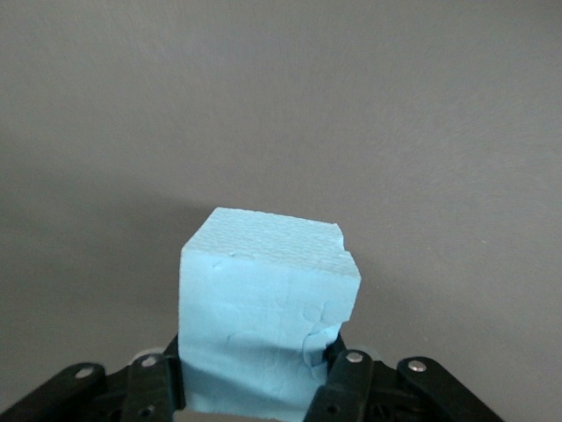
Pixel (158, 338) further away than pixel (227, 240)?
Yes.
More than 40 cm between the camera and pixel (108, 373)?
No.
Depth comparison between pixel (81, 125) and pixel (206, 229): which is farther? Reply in plain English.
Farther: pixel (81, 125)
